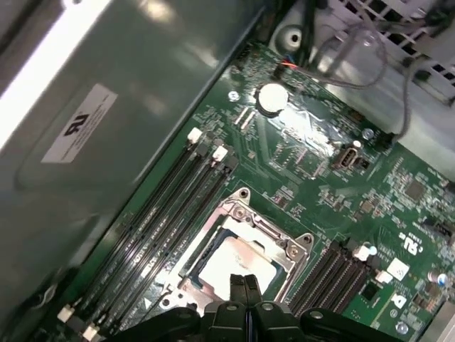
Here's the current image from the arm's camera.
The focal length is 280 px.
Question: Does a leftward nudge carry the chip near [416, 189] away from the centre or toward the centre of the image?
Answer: Toward the centre

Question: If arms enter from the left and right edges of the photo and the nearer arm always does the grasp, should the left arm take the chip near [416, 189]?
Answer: No

